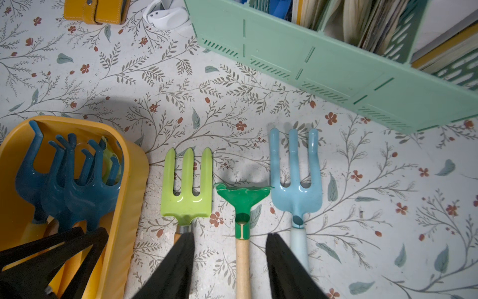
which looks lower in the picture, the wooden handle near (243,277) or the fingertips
In the picture, the wooden handle near (243,277) appears lower than the fingertips.
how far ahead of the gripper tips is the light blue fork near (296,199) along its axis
Looking down the gripper's axis, the fingertips are behind the light blue fork near (296,199) by 0.11 metres.
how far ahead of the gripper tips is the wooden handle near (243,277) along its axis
Looking down the gripper's axis, the fingertips are behind the wooden handle near (243,277) by 0.05 metres.
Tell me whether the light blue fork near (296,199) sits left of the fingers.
no
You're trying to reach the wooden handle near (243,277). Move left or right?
Aligning the TCP with the wooden handle near (243,277) requires a shift to the right.
